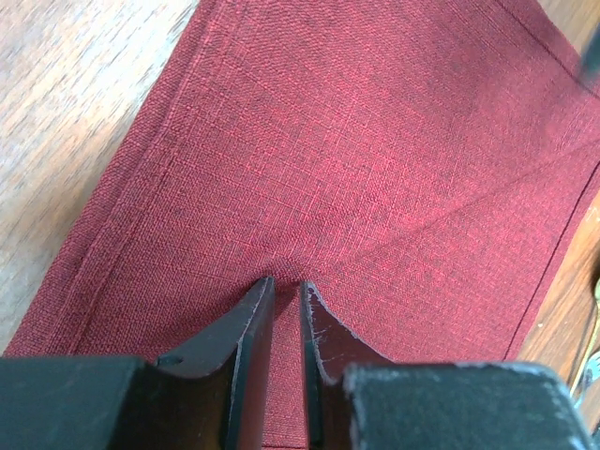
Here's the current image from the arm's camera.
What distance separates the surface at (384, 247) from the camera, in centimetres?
It's roughly 17.3 cm from the lens.

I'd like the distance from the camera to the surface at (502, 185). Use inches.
The camera is 7.8 in from the surface at (502, 185).

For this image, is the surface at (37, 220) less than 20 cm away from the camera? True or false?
true

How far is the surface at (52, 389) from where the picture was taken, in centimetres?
Roughly 3.1 cm from the viewpoint.

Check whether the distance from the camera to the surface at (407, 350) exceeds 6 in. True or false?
true

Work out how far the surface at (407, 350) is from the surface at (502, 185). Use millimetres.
Around 104 mm.

